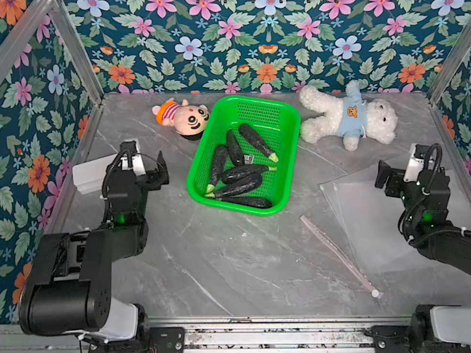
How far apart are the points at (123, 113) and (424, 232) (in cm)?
94.4
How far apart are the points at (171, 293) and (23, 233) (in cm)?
40.8
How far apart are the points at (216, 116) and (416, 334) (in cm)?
71.2
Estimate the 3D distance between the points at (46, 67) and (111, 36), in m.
0.205
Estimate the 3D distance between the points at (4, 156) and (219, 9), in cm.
66.4
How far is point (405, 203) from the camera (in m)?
0.782
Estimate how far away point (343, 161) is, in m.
1.055
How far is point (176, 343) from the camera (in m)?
0.754
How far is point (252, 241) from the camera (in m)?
0.904
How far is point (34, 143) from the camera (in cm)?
93.7
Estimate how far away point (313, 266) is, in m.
0.863
